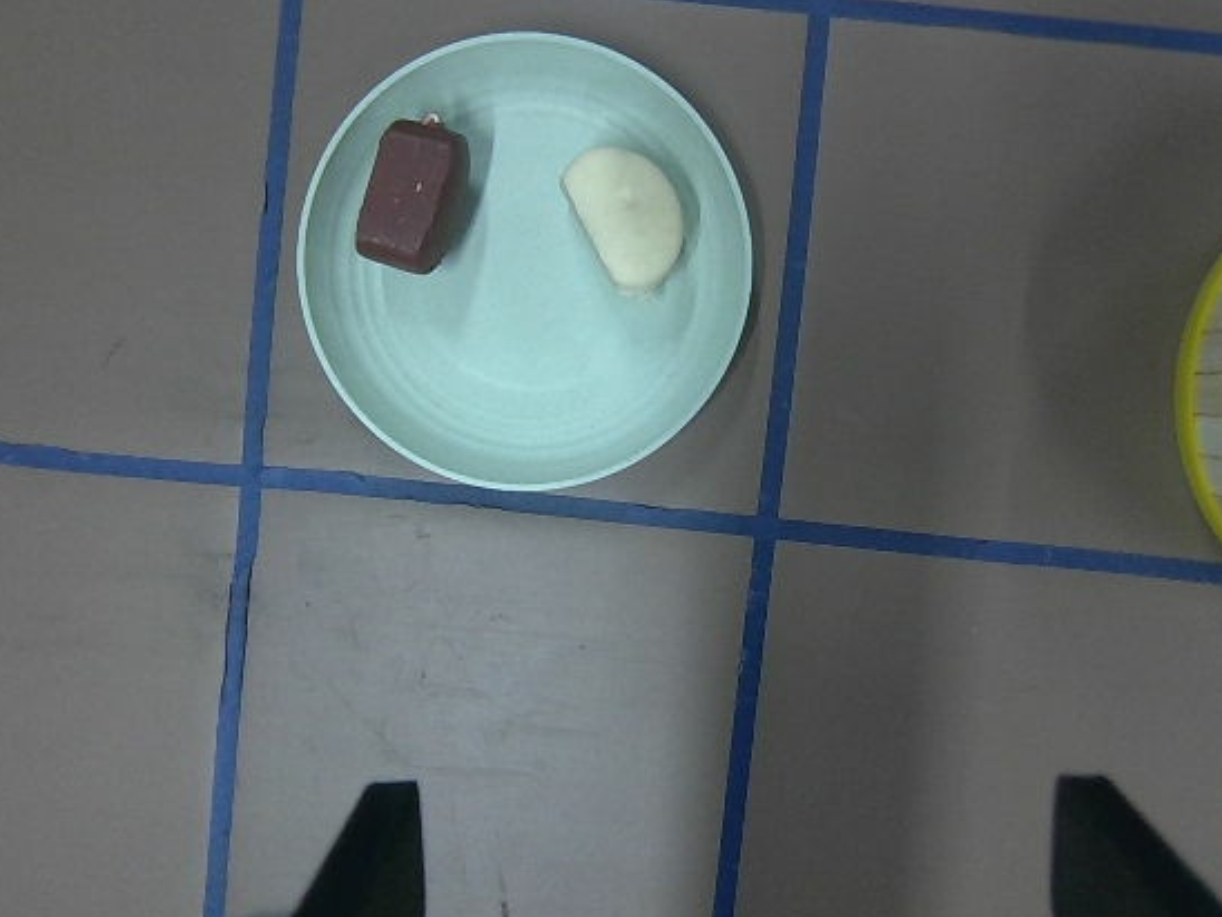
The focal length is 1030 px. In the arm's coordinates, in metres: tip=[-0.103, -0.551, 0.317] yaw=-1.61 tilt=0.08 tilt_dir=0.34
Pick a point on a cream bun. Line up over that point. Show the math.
Cream bun: at (629, 219)
Spot straight below the gripper: (698, 533)
Offset right in the picture ≈ -0.029 m
Offset up in the picture ≈ 0.138 m
Picture right, in the arm's axes = (cos(yaw), sin(yaw)) = (cos(-1.61), sin(-1.61)) = (-0.039, -0.999)
Picture up, in the arm's axes = (-sin(yaw), cos(yaw)) = (0.999, -0.039)
Move = offset right · picture right + offset up · picture up = -0.029 · (-0.039, -0.999) + 0.138 · (0.999, -0.039) = (0.139, 0.024) m
New position = tip + move = (-0.103, -0.551) + (0.139, 0.024) = (0.036, -0.527) m
Length of the move = √(0.139² + 0.024²) = 0.141 m
Lined up already (within 0.02 m)? 0.141 ≥ 0.02, so no
